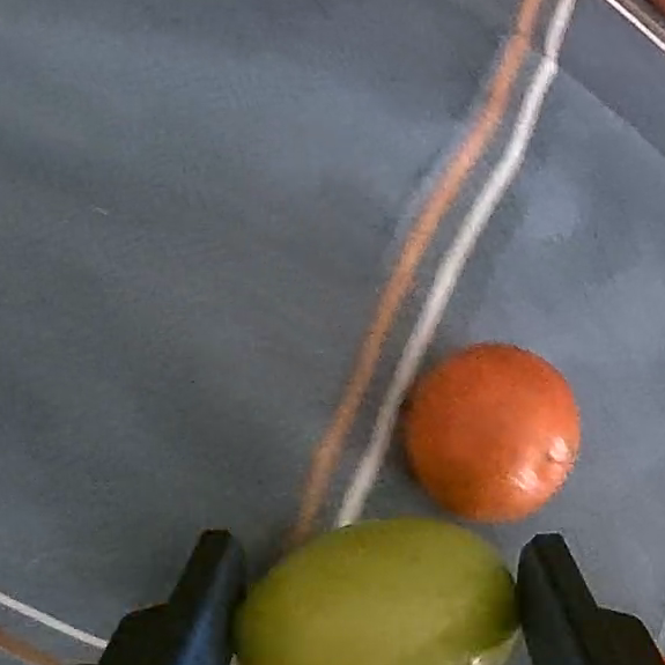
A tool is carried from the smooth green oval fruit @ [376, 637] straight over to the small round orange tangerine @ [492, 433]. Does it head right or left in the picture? right
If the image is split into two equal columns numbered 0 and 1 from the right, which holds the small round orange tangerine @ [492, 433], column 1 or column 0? column 0
